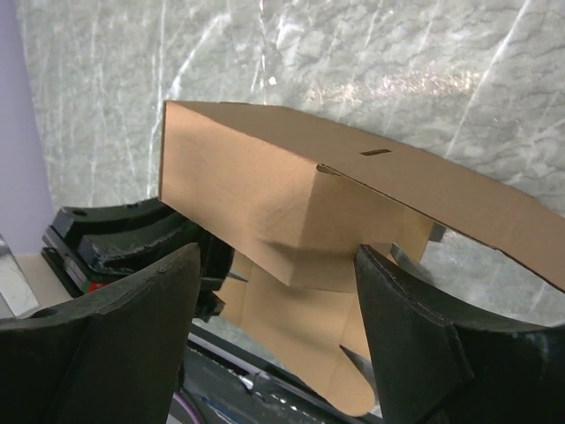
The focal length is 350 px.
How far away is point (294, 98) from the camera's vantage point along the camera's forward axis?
0.257 meters

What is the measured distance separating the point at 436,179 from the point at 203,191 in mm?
114

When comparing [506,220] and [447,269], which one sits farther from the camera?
[447,269]

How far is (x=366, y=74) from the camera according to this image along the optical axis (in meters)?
0.220

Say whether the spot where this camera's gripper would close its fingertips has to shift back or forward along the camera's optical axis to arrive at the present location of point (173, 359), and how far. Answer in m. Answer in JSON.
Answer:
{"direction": "back", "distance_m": 0.035}

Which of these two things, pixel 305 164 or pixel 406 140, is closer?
pixel 305 164

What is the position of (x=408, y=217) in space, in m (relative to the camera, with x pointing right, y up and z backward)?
(0.074, -0.005, -0.216)

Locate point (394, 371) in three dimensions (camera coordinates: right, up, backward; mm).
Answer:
(28, -43, -92)

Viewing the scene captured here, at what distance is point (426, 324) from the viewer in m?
0.070

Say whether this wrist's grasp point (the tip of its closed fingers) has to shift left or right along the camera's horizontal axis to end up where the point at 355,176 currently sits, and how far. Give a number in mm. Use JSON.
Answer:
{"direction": "right", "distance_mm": 30}

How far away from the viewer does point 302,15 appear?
0.239m

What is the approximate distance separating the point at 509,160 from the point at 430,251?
0.227ft

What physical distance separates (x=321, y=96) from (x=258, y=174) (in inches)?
4.61

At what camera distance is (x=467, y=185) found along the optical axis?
16.0 centimetres

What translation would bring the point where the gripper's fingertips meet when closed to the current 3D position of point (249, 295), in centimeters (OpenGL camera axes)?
(-3.2, -6.2, -17.9)

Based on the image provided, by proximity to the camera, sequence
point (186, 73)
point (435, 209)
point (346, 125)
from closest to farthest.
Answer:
point (435, 209) → point (346, 125) → point (186, 73)

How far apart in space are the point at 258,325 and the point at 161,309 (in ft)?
0.786

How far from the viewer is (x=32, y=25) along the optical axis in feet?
1.665

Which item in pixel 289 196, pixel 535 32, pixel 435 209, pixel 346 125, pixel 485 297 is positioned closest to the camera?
pixel 435 209

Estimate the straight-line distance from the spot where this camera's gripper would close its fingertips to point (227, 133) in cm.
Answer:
5.9

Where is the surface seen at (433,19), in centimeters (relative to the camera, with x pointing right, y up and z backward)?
(8.0, 10.6, -19.1)

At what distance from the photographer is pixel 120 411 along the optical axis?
0.081 metres

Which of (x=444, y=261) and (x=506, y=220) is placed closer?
(x=506, y=220)

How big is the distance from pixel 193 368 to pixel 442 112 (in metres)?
0.385

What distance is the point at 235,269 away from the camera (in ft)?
1.092

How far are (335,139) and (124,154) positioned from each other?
32.9 cm

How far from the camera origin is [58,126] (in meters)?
0.522
